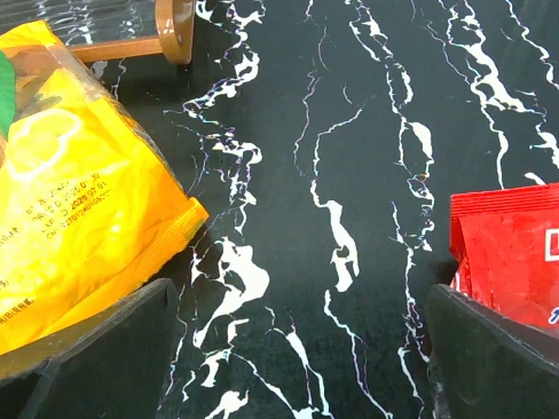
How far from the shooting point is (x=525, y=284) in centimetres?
16.7

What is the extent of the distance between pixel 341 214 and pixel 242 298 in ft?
0.225

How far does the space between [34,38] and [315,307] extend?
0.628 feet

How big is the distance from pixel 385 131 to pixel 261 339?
0.141 meters

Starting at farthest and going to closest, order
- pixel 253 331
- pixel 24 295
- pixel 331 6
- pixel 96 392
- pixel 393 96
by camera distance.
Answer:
pixel 331 6, pixel 393 96, pixel 253 331, pixel 24 295, pixel 96 392

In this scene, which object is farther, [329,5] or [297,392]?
[329,5]

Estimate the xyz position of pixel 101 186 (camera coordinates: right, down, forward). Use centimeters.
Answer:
(-7.2, -0.9, 18.6)

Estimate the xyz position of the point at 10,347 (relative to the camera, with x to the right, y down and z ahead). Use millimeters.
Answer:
(-111, 57, 186)

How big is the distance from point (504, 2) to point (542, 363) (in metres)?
0.314

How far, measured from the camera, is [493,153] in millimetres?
248

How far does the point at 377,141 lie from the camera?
26.2cm

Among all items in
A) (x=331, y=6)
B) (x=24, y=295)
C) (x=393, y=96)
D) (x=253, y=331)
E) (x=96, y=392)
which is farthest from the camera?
(x=331, y=6)

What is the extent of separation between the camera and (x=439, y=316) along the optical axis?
0.133 metres

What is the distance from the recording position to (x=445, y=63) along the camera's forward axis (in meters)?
0.290

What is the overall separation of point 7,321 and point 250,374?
0.338 feet

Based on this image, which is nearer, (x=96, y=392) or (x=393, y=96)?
(x=96, y=392)

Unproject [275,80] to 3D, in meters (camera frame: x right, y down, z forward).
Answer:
(-0.002, -0.084, 0.299)

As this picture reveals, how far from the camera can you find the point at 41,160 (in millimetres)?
185

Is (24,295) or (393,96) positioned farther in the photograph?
(393,96)

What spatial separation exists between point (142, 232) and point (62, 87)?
7.4 cm

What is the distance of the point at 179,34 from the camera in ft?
0.952

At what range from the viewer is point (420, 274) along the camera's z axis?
0.709ft

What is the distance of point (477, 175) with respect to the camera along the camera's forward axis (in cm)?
24.2
